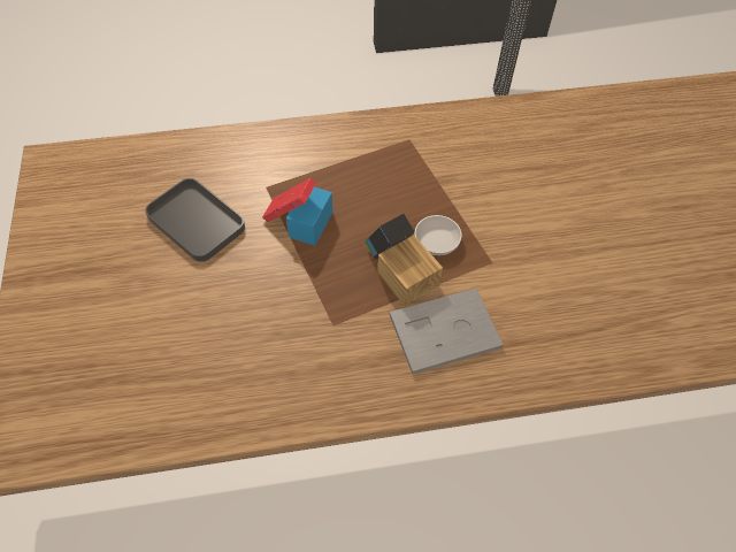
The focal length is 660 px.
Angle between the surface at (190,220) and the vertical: 90 degrees
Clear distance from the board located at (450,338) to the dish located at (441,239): 0.081 m
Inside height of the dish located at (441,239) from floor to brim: 0.019 m
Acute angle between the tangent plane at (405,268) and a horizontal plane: 0 degrees
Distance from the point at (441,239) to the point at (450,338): 0.210 m
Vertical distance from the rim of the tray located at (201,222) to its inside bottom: 0.015 m
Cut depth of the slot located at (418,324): 0.005 m
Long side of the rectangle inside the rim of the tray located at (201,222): 0.162 m
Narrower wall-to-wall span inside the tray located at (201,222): 0.112 m
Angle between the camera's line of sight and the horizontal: 57 degrees
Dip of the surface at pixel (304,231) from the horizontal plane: 90 degrees
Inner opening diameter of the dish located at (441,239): 0.081 m
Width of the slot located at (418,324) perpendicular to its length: 0.019 m
